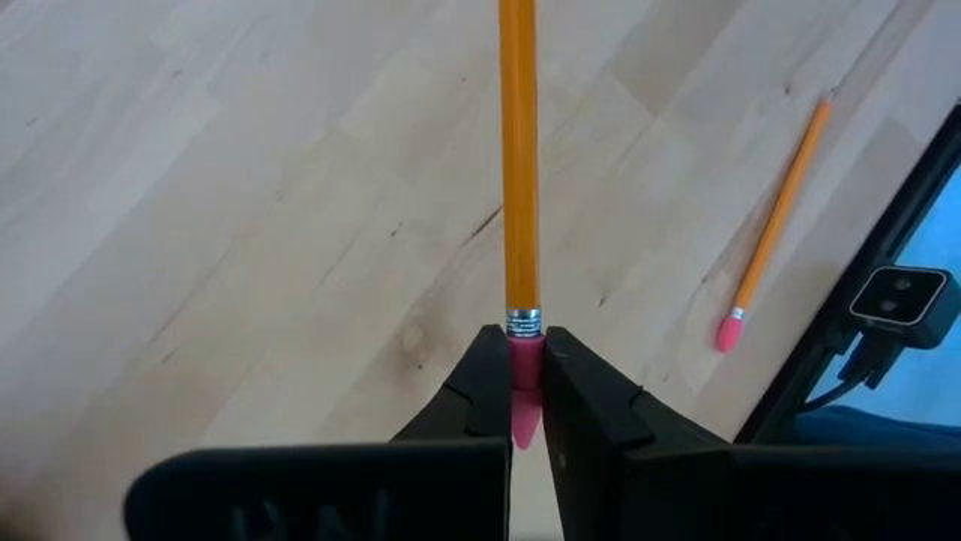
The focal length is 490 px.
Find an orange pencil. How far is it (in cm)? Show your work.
Pixel: (729, 332)
Opposite edges: (721, 351), (831, 97)
Apparent span = sqrt((831 - 721)^2 + (351 - 97)^2) = 277 px
True span: about 19.9 cm
Distance from the camera = focal length * true span / apparent span = 490 * 19.9 / 277 = 35.2 cm
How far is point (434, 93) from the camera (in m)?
0.275
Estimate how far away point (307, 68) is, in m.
0.258
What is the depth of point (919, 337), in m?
0.300
